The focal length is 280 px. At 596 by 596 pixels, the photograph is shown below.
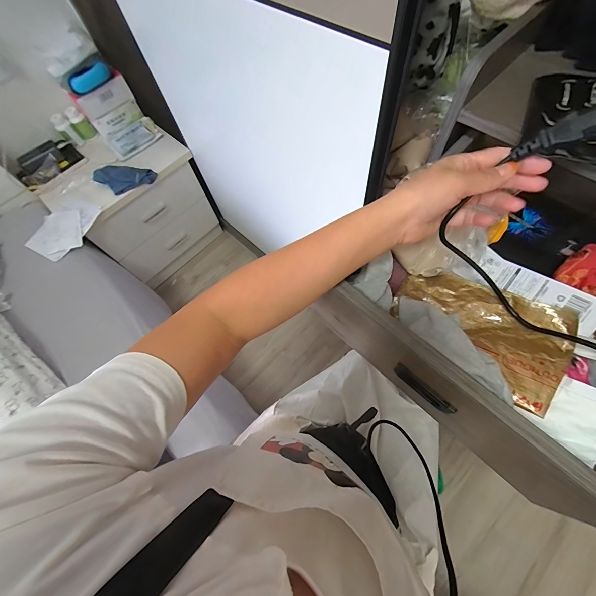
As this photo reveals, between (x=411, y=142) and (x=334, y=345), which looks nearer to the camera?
(x=411, y=142)

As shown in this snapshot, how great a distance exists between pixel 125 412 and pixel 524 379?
1.231 feet

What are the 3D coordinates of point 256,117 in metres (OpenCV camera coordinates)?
(-0.193, -0.838, 1.318)

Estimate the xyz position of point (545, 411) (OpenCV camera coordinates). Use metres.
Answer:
(0.250, 0.115, 0.287)

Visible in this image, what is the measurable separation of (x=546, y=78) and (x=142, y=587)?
0.66 m

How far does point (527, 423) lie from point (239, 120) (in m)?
1.44

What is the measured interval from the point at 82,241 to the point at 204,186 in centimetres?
52.9

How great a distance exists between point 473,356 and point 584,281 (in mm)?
162

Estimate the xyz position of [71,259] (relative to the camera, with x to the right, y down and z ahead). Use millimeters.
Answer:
(-703, -120, 882)

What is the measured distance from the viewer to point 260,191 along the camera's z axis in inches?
62.40

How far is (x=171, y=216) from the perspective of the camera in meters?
1.14

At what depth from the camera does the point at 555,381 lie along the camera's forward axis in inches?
11.46

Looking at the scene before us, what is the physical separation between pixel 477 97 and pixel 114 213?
1.03 m

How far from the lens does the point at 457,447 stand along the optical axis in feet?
3.22

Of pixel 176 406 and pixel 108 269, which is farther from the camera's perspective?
pixel 108 269

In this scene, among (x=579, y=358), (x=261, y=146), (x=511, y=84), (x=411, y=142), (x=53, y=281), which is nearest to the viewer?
(x=579, y=358)

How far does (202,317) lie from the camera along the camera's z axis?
27.7cm

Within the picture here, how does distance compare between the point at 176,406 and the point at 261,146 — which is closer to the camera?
the point at 176,406

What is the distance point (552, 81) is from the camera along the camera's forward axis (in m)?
0.38

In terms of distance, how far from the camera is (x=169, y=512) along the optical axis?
189 millimetres

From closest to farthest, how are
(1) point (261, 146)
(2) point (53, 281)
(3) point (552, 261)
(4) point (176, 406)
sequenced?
(4) point (176, 406), (3) point (552, 261), (2) point (53, 281), (1) point (261, 146)

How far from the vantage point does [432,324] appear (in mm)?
324

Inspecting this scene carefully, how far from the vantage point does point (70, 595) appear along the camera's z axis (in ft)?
0.45
